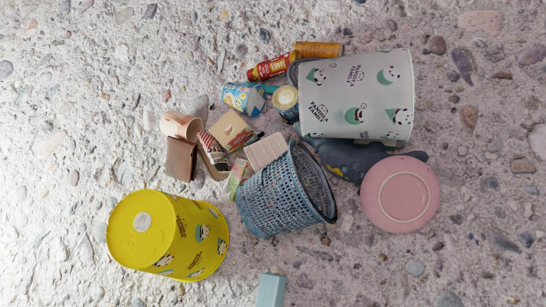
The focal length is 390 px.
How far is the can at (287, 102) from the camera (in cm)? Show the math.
Endpoints: (288, 85), (288, 124)
Physical size ≈ 11.0 cm
Size in the image = 124 − 85 = 39 px
Distance = focal length × physical size / size in the image = 390 × 11.0 / 39 = 110.0 cm
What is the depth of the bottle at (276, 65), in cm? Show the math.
Endpoints: (246, 76), (300, 56)
Physical size ≈ 17.0 cm
Size in the image = √((300 − 246)² + (76 − 56)²) = 58 px
Distance = focal length × physical size / size in the image = 390 × 17.0 / 58 = 114.3 cm
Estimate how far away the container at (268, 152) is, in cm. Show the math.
Endpoints: (248, 161), (286, 141)
Physical size ≈ 11.6 cm
Size in the image = √((286 − 248)² + (161 − 141)²) = 43 px
Distance = focal length × physical size / size in the image = 390 × 11.6 / 43 = 105.2 cm
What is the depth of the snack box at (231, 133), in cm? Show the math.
Endpoints: (219, 118), (244, 144)
Physical size ≈ 10.2 cm
Size in the image = √((244 − 219)² + (144 − 118)²) = 36 px
Distance = focal length × physical size / size in the image = 390 × 10.2 / 36 = 110.5 cm
